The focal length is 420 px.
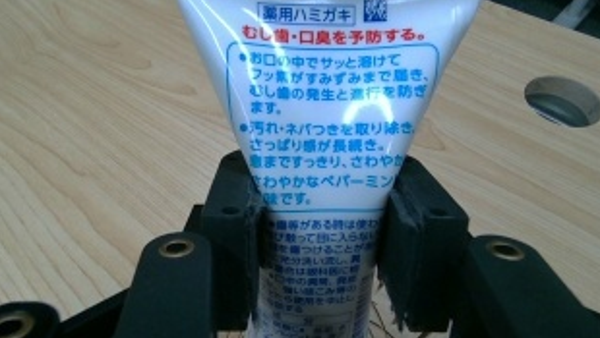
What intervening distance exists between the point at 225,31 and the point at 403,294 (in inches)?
2.41

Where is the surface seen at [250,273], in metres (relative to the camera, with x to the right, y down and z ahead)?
(-0.009, 0.019, 0.077)

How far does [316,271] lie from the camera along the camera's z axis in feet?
0.29

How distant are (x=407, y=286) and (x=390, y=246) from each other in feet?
0.03

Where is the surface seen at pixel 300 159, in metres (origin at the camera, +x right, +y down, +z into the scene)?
(0.000, -0.002, 0.084)

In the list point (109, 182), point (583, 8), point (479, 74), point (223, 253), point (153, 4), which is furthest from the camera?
point (583, 8)

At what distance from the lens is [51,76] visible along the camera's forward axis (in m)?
0.31

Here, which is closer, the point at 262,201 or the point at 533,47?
the point at 262,201

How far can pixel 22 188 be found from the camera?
0.824 feet

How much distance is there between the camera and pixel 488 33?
0.34m

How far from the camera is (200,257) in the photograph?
0.07 meters

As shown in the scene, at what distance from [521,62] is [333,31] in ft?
0.95

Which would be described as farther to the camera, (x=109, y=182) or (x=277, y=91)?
(x=109, y=182)

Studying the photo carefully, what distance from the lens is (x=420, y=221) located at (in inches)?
2.97

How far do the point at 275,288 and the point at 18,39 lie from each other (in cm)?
36.7

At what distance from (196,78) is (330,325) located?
0.26m

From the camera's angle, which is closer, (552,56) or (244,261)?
(244,261)

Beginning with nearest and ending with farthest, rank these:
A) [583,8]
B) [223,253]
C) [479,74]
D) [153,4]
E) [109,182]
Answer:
1. [223,253]
2. [109,182]
3. [479,74]
4. [153,4]
5. [583,8]

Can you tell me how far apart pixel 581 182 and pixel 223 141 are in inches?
8.57

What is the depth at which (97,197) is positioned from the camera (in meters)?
0.25

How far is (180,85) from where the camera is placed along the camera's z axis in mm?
305

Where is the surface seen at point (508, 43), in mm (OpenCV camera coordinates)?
(161, -97, 331)

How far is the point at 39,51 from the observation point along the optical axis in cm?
33.1
